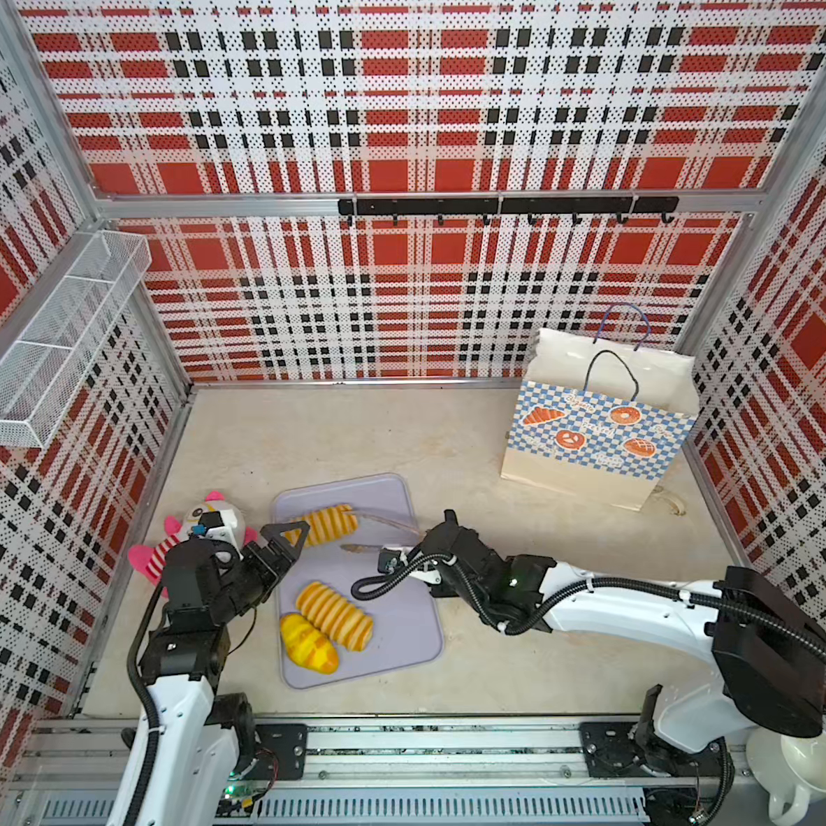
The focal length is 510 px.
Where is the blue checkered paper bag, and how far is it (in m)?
(600, 416), 0.865 m
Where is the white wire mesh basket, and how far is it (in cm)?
(22, 403), 69.2 cm
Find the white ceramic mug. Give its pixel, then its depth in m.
(794, 811), 0.648 m
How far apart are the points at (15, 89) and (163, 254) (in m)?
0.313
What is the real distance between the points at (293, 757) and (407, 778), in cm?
16.7
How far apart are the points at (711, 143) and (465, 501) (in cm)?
75.1
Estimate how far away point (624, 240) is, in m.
0.991
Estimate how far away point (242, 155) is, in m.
0.861
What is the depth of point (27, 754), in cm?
75.9
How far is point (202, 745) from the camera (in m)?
0.611
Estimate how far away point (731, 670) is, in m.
0.430
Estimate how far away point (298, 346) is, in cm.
120.7
